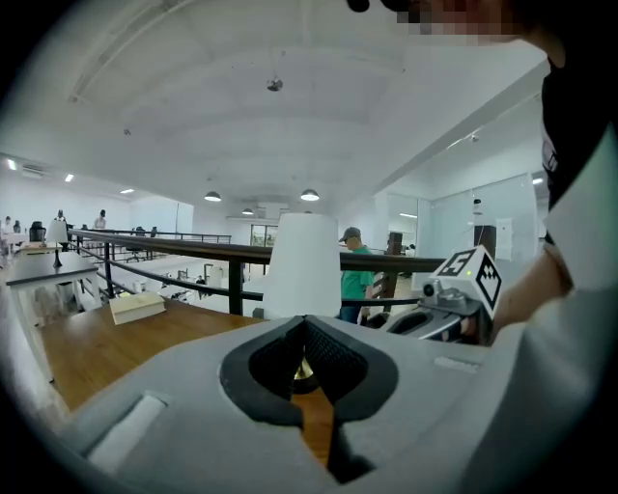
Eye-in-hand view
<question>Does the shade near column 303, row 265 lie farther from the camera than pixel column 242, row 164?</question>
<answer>no</answer>
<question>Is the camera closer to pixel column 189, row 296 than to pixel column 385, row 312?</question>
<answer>no</answer>
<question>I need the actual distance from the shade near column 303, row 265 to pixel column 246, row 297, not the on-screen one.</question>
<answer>54 centimeters</answer>
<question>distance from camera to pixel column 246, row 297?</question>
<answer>65 centimeters</answer>
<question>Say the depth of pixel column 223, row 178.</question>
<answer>482 centimeters</answer>
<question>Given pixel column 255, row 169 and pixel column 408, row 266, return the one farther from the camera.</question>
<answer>pixel column 255, row 169</answer>
